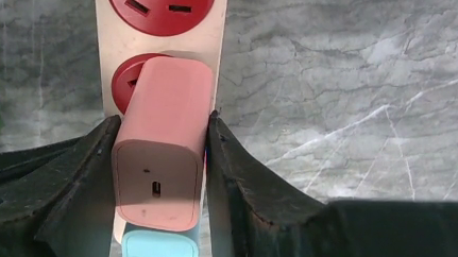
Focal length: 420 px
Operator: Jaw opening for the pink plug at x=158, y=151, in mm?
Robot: 26
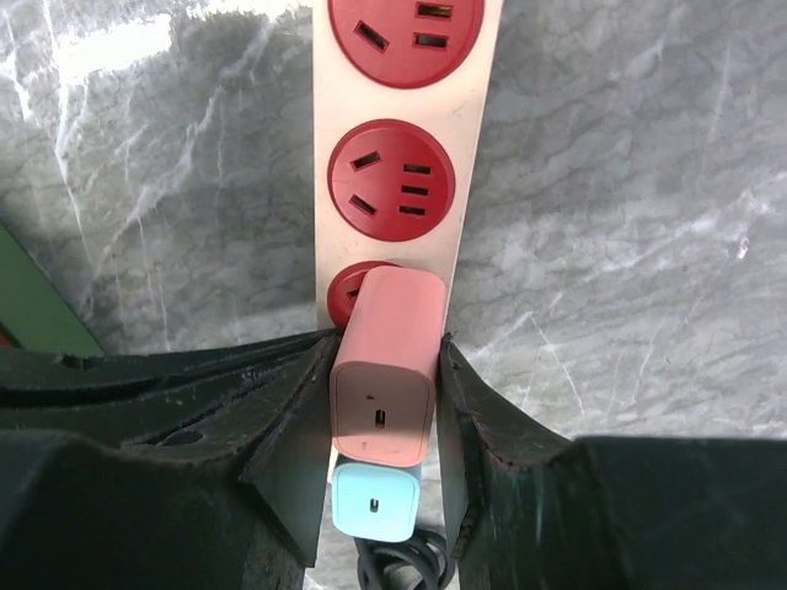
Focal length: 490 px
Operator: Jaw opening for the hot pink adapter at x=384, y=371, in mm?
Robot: 25
